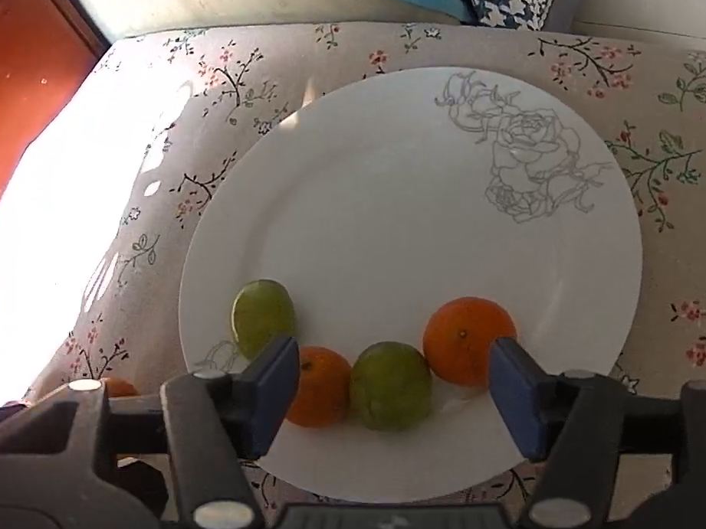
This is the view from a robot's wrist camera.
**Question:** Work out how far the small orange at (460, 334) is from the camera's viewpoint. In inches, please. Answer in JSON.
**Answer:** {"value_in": 8}

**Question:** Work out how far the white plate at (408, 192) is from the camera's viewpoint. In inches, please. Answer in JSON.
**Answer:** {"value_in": 10}

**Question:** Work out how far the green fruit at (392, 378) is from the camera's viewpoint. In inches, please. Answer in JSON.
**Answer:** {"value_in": 8}

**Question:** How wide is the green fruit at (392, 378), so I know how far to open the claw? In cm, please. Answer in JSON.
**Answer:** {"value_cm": 3}

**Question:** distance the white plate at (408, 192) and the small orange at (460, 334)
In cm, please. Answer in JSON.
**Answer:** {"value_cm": 9}

